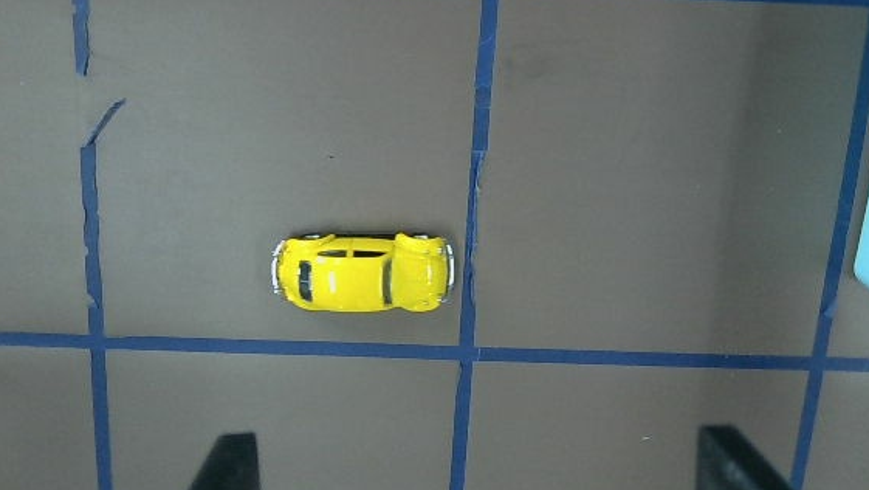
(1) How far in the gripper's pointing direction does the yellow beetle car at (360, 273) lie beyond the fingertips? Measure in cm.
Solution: roughly 26.9 cm
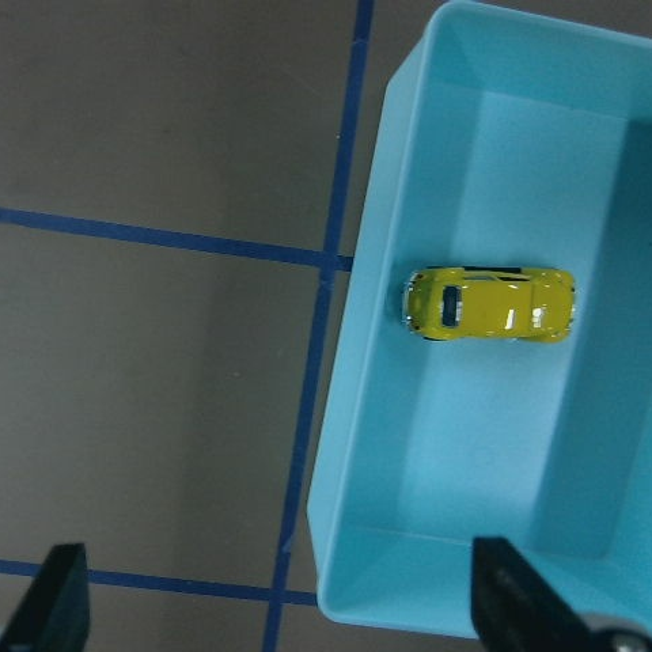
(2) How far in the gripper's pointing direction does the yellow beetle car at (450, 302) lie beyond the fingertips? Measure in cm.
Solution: roughly 23.0 cm
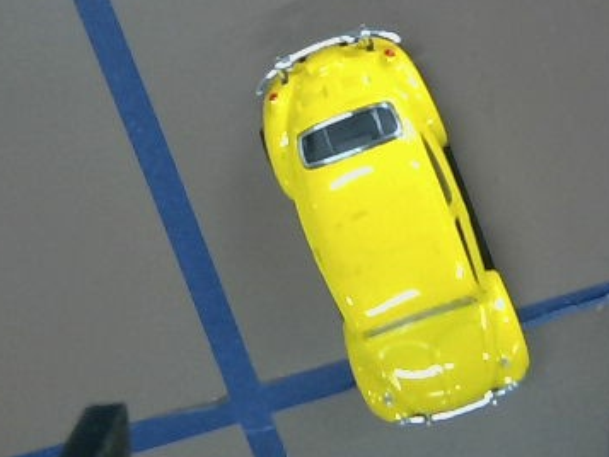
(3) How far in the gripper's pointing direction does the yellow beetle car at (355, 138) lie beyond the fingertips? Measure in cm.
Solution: roughly 4.1 cm
